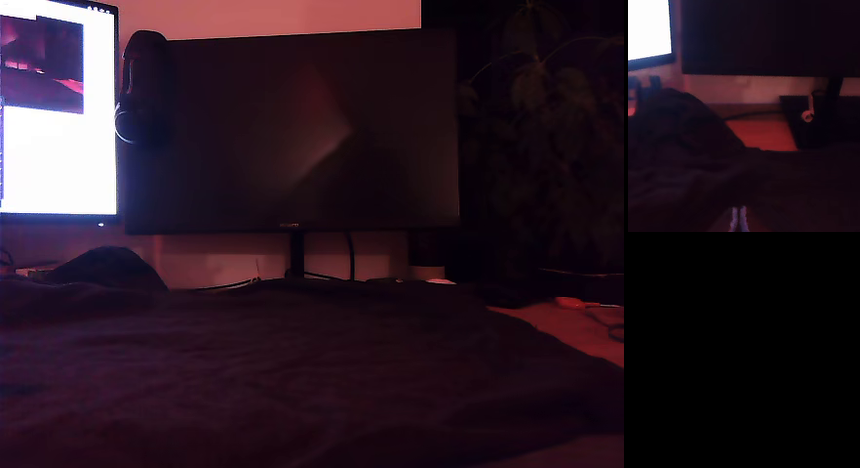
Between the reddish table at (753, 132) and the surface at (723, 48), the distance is 6 in.
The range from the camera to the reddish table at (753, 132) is 23 in.
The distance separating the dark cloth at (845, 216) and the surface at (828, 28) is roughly 10 in.
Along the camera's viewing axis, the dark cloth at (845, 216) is 16 in out.
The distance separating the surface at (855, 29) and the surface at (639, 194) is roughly 14 in.
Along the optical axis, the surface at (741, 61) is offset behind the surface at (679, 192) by 5 in.
